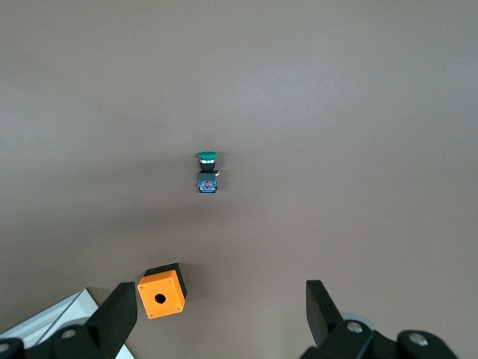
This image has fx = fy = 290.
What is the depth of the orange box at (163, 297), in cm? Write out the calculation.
Actual span ≈ 9.8 cm
Edge pixels: (156, 268), (168, 314)
Apparent span = √((168 − 156)² + (314 − 268)²) = 48 px
Distance from the camera = focal length × actual span ÷ apparent span = 290 × 9.8 ÷ 48 = 59.2 cm
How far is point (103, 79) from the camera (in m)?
0.550
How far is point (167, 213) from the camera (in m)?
0.609
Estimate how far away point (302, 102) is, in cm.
56.5
